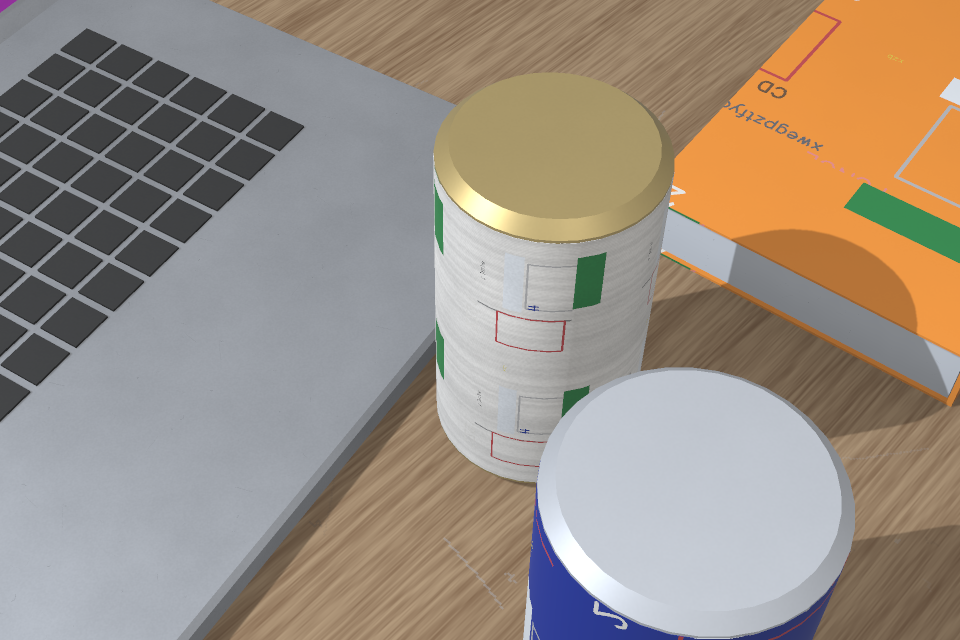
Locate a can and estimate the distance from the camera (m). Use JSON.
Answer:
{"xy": [541, 257], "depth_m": 0.363}

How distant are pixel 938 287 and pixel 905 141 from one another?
73 mm

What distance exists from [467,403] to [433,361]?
5.7 centimetres

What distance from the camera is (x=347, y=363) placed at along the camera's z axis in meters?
0.466

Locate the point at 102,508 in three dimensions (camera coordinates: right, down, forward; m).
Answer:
(-0.116, 0.058, 0.428)

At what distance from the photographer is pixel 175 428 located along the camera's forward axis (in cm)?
44.8

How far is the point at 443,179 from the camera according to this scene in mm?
371

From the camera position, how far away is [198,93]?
0.550m

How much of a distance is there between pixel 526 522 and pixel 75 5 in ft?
1.008

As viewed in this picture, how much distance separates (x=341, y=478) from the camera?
0.451m

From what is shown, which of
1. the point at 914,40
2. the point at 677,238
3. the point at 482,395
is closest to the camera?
the point at 482,395

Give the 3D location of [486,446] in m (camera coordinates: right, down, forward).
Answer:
(0.002, 0.040, 0.437)

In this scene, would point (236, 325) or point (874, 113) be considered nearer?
point (236, 325)

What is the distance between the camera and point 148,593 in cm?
40.9

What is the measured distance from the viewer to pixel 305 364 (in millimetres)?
465

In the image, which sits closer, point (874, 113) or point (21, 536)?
point (21, 536)

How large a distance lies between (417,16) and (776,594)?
36.9 centimetres

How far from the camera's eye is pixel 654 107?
56.9 centimetres
